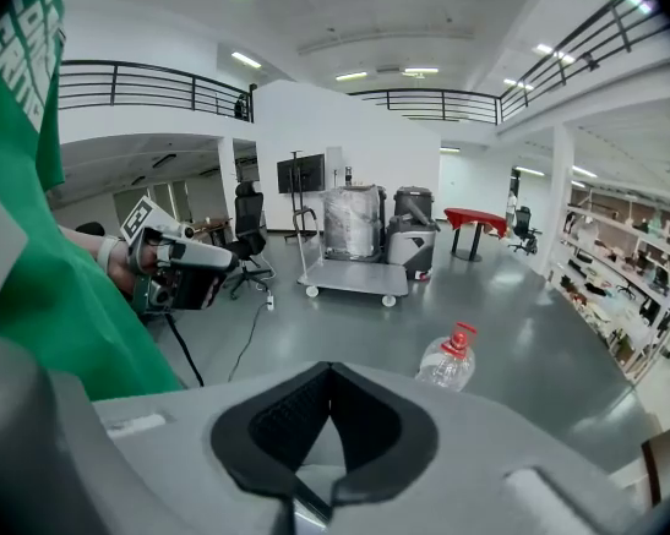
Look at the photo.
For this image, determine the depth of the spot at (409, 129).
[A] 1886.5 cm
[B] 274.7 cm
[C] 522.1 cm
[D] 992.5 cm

[B] 274.7 cm

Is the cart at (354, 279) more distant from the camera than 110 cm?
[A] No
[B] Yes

[B] Yes

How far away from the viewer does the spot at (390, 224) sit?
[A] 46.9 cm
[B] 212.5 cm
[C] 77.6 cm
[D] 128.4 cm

[B] 212.5 cm

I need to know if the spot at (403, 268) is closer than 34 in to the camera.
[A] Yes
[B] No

[B] No

